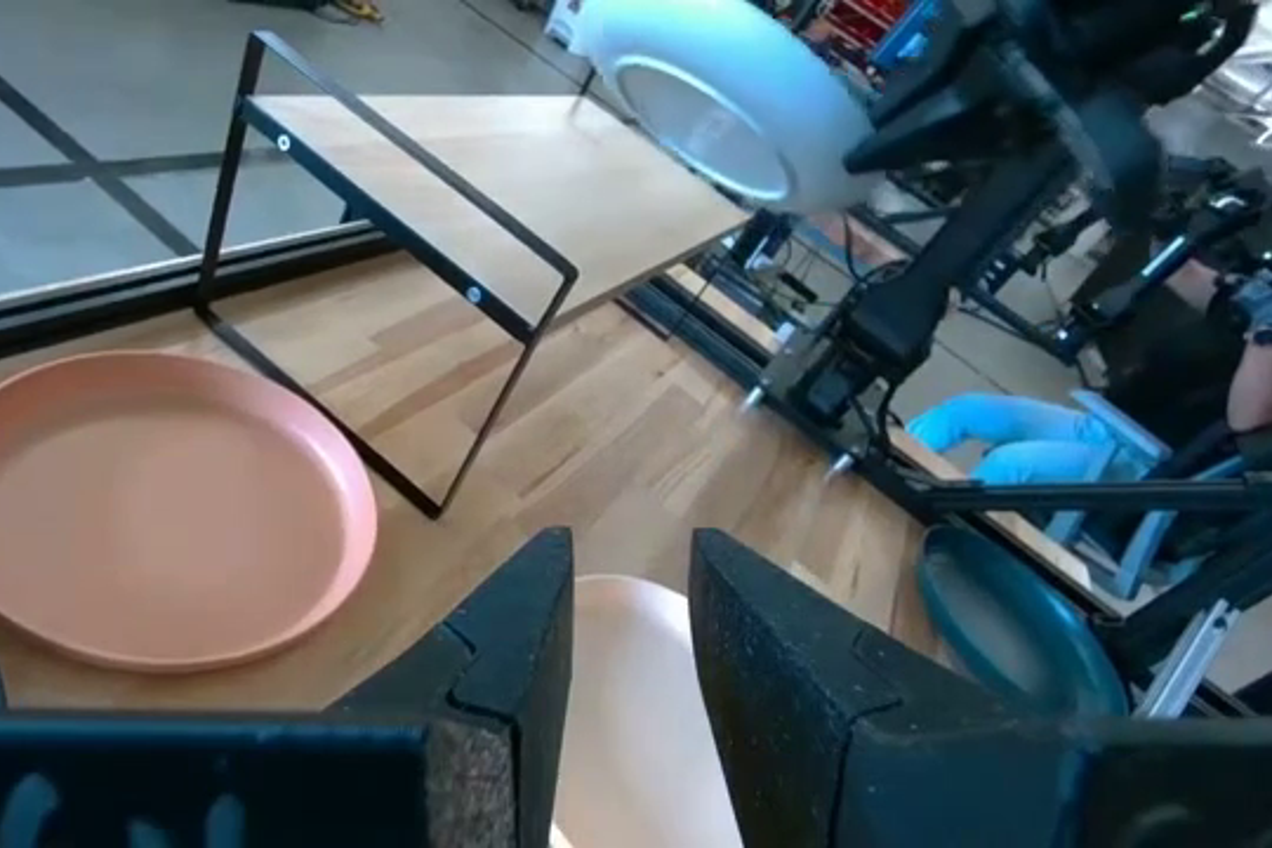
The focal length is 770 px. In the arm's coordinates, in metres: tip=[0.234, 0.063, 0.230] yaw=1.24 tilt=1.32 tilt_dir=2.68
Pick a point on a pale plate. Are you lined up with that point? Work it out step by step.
Pale plate: pixel (689, 95)
Going straight down, the gripper lands: below the image
Offset right in the image: about 0.052 m
Offset up in the image: about 0.345 m
Image right, in the arm's axes = (cos(yaw), sin(yaw)) = (cos(1.24), sin(1.24)) = (0.325, 0.946)
Image up, in the arm's axes = (-sin(yaw), cos(yaw)) = (-0.946, 0.325)
Move = offset right * image right + offset up * image up = 0.052 * (0.325, 0.946) + 0.345 * (-0.946, 0.325) = (-0.309, 0.161) m
Target = tip + move = (0.234, 0.063) + (-0.309, 0.161) = (-0.075, 0.224) m
Length of the move = sqrt((-0.309)^2 + 0.161^2) = 0.348 m
Lined up (within 0.02 m)? 0.348 >= 0.02, so no
